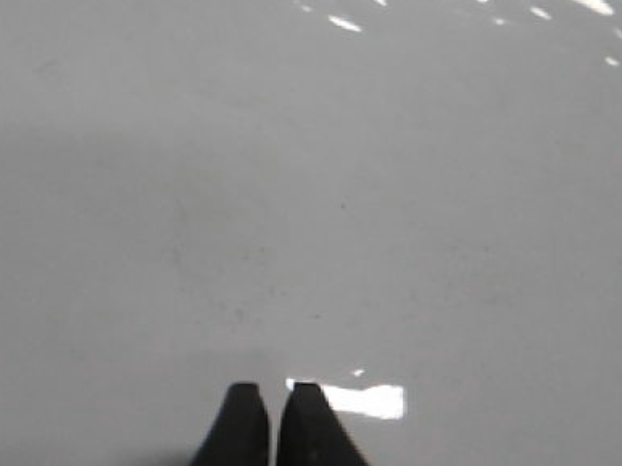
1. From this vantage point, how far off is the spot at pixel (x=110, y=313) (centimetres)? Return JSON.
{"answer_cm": 15.0}
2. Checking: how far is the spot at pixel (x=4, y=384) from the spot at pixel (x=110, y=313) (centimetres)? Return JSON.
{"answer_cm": 2.3}
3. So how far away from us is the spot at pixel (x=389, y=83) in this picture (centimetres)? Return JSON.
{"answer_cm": 15.9}
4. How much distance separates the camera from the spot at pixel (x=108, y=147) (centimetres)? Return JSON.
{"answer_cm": 15.3}
